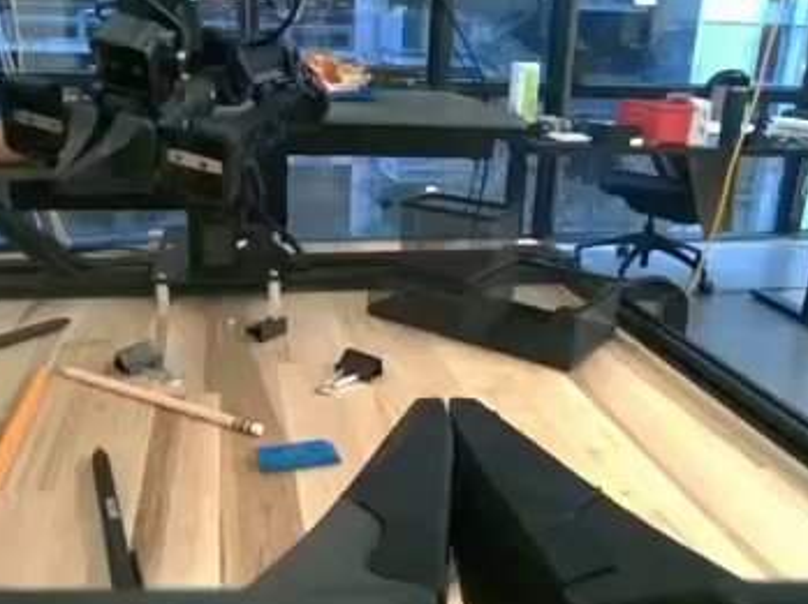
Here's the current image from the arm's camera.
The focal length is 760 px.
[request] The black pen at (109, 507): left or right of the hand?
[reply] Left, I think.
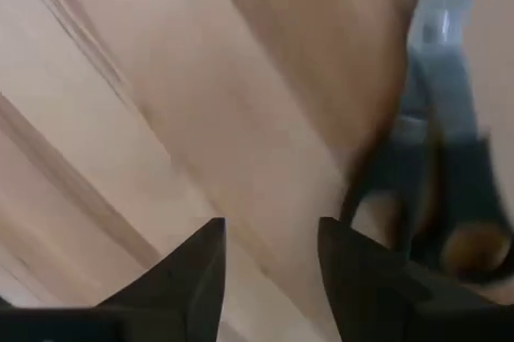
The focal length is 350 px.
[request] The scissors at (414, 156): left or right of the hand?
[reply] Right, I think.
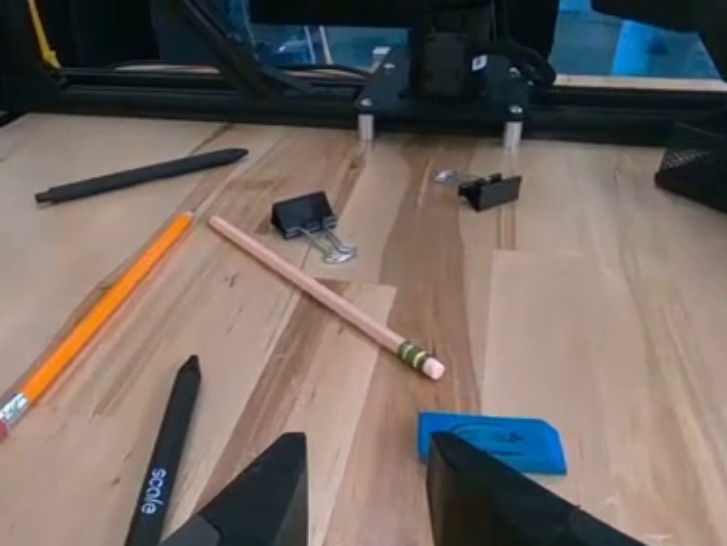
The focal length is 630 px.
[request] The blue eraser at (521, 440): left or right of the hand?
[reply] Right, I think.
